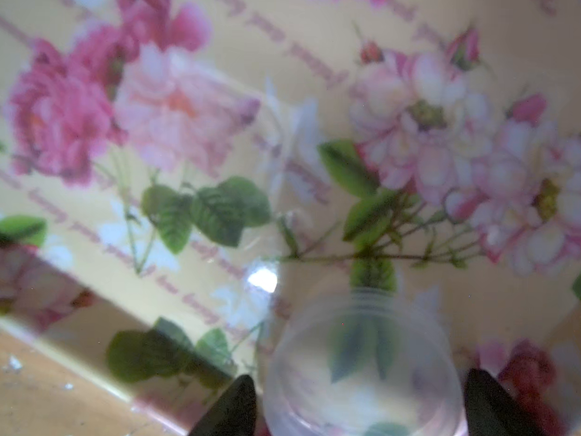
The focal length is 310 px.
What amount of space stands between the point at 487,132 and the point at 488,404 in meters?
0.066

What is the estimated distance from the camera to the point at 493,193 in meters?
0.072

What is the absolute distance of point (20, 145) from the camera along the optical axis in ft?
0.338

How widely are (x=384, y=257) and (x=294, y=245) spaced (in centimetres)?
2.5

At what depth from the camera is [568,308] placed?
0.242ft

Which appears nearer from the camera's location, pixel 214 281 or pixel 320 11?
pixel 320 11

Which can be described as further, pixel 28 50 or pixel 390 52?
pixel 28 50

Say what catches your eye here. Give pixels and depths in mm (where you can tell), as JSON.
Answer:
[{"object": "tray", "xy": [239, 56], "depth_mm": 82}, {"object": "clear lid", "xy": [362, 399]}]

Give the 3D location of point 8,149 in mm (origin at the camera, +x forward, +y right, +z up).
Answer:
(104, -76, 18)

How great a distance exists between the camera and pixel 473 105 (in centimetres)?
6.9

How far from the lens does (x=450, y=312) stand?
8.2 centimetres

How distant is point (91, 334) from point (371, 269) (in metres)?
0.084

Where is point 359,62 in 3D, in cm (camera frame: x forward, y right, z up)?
(7.4, 1.7, 3.6)

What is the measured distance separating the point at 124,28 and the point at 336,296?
8.5 cm

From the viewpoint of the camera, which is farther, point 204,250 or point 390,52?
point 204,250

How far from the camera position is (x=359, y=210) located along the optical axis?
0.271 ft

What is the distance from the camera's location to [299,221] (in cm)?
8.8

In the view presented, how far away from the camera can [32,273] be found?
11.0 cm
